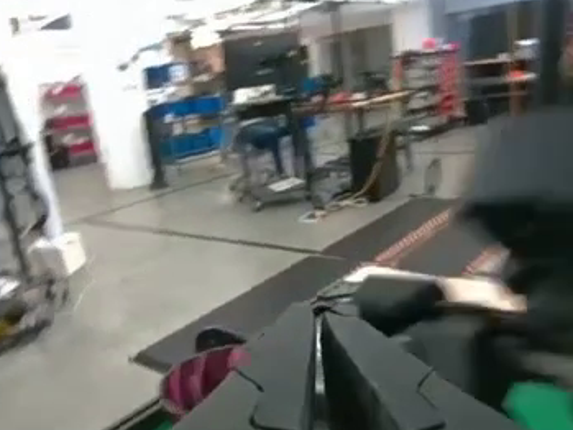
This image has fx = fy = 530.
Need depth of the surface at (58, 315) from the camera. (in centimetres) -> ~305.4 cm
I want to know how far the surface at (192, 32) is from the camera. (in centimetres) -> ~576.4 cm
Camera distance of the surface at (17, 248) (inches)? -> ~130.6 in
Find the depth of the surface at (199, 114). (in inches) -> ~233.4 in
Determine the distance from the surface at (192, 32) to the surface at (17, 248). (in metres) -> ~3.356 m
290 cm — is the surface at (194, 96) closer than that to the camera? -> nope
